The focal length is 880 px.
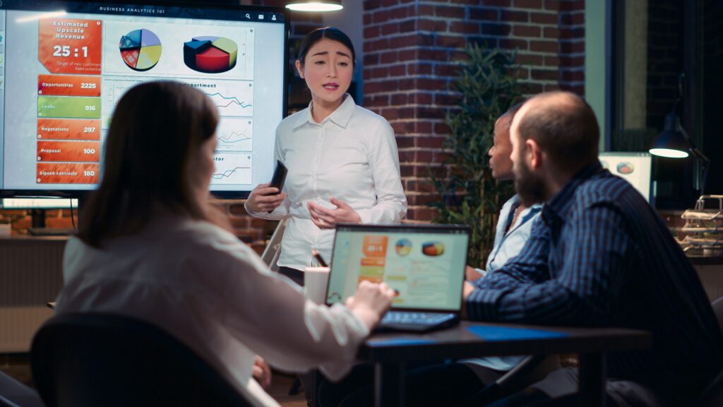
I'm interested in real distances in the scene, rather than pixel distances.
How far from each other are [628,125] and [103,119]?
3480 mm

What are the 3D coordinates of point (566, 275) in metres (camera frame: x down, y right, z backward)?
(0.14, 0.41, -1.76)

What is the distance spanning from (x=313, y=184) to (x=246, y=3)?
9.94ft

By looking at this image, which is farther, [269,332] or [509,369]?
[509,369]

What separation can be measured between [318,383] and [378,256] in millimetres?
867

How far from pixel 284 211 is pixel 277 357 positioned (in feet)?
5.20

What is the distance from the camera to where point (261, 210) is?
2.79m

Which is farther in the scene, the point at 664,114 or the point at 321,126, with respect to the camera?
the point at 664,114

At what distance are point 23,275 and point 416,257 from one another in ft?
12.0

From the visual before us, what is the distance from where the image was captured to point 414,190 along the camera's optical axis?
16.5 ft

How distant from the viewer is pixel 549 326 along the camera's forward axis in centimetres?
175

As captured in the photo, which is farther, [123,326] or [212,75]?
[212,75]

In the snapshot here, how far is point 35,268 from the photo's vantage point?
4.85 metres

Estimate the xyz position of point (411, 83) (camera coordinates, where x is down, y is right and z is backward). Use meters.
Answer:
(-0.68, 0.28, -5.03)

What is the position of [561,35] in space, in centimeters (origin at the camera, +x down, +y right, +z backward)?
(-103, 123, -545)

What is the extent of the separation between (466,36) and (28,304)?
9.48 ft

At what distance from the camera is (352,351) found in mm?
1495

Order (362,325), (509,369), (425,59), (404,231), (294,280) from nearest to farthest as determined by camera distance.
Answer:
(362,325) → (404,231) → (509,369) → (294,280) → (425,59)

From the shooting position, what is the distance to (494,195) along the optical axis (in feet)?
15.5

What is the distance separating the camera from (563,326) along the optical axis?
1754 millimetres

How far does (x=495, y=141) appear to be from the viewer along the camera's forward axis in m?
2.70

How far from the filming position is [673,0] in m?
5.14

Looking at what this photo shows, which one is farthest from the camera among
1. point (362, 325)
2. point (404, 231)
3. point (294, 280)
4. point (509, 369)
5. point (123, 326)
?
point (294, 280)
